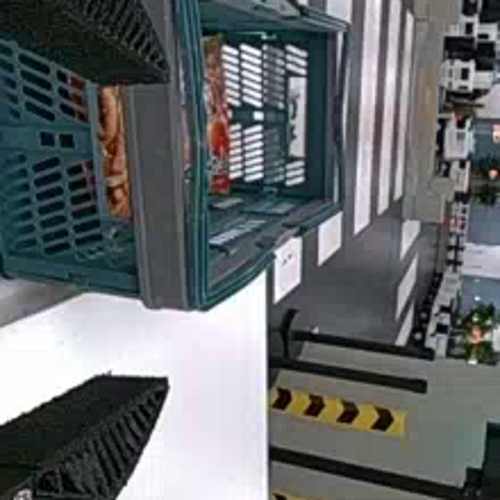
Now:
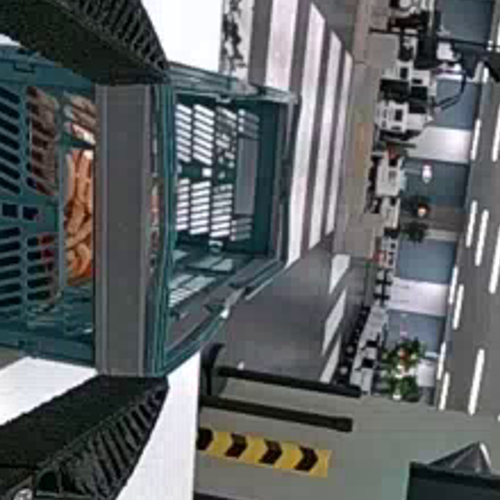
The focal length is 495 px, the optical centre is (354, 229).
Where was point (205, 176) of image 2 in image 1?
[256, 119]
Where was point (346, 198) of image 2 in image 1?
[414, 162]
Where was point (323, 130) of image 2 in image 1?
[387, 94]
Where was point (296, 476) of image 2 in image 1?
[373, 435]
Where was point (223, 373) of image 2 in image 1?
[299, 337]
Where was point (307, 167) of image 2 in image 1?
[373, 130]
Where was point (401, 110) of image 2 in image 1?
[467, 68]
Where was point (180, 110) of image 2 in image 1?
[226, 51]
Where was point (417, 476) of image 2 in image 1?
[495, 436]
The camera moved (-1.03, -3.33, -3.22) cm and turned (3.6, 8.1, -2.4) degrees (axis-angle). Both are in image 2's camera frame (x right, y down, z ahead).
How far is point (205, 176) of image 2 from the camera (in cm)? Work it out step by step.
Same point in image 1: (256, 119)
Lens distortion: small
Without the rotation = (256, 119) rotated by (-3.6, -8.1, 2.4) degrees = (187, 142)
Shift in y = 142 - 176 = -34 px
Pixels from centre = 142 - 229 = -87 px
Depth = (focal length · move down - pixels from centre · move ahead) / shift = (495 · (-3.33) - (-87) · (-3.22)) / (-34) = (-1648.35 - 280.14) / (-34) = -1928.49 / (-34) = 56.7 cm
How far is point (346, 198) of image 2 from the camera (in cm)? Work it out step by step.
Same point in image 1: (414, 162)
Lens distortion: small
Without the rotation = (414, 162) rotated by (-3.6, -8.1, 2.4) degrees = (346, 195)
Shift in y = 195 - 198 = -3 px, too small to triangulate
Depth ≈ 696.4 cm
